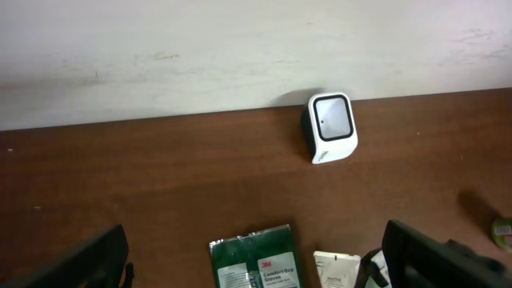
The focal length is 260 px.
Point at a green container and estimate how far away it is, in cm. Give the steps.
Location: (254, 260)
Opposite edges: (214, 272), (296, 255)
Span in pixels = √((296 - 214)² + (272 - 255)²) = 84 px
Physical span ≈ 13.9 cm
Distance from the camera = focal length × physical span / span in pixels = 260 × 13.9 / 84 = 43.0 cm
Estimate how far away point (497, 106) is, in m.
0.672
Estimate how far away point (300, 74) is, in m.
0.485
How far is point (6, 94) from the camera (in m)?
0.401
